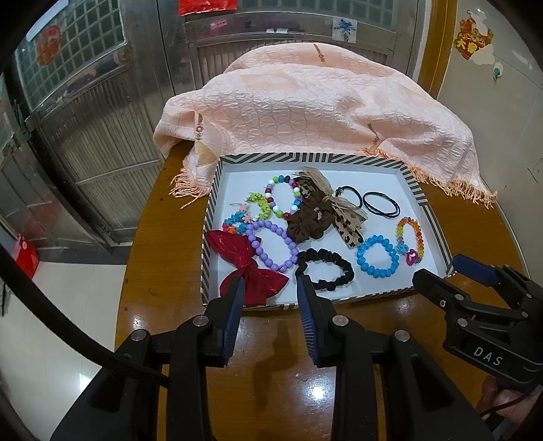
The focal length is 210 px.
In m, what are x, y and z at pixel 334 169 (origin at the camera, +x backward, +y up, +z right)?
(-0.340, 0.102, 0.109)

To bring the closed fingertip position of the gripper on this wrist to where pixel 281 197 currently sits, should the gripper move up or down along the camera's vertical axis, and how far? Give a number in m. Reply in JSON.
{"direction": "up", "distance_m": 0.080}

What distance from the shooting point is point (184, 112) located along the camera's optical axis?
0.933 feet

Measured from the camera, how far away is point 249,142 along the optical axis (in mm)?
373

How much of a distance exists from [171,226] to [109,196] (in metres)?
0.926

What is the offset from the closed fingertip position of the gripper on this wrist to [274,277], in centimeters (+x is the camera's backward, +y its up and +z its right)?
(-10.1, -2.2, 0.2)

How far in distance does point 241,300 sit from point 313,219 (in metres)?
0.177

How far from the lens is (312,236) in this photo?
269 mm

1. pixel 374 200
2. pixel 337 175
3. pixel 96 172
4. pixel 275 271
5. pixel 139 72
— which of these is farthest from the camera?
pixel 96 172

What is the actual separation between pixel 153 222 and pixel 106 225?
1152 millimetres

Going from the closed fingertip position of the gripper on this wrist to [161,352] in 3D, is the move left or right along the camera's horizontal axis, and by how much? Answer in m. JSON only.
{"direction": "left", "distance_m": 0.043}

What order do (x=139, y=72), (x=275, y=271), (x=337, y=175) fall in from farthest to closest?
1. (x=139, y=72)
2. (x=337, y=175)
3. (x=275, y=271)

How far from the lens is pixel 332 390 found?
0.168 m

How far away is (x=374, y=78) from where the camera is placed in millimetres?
361

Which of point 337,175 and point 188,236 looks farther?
point 337,175

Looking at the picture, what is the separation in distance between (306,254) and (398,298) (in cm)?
13.9

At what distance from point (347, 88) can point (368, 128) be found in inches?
3.92

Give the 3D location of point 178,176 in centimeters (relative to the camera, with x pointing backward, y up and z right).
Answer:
(-34.4, 9.3, -16.9)

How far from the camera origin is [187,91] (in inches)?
20.42

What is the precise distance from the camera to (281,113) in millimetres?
321

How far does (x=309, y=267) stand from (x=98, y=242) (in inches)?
58.07

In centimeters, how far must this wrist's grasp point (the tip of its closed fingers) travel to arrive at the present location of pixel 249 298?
6.7

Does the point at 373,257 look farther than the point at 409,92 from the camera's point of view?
No

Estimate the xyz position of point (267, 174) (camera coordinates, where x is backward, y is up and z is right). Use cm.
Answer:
(-33.4, 8.7, -0.7)

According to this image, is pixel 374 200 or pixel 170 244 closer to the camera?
pixel 170 244

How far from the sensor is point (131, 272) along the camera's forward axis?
24.6 cm

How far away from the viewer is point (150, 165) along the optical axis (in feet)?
2.460
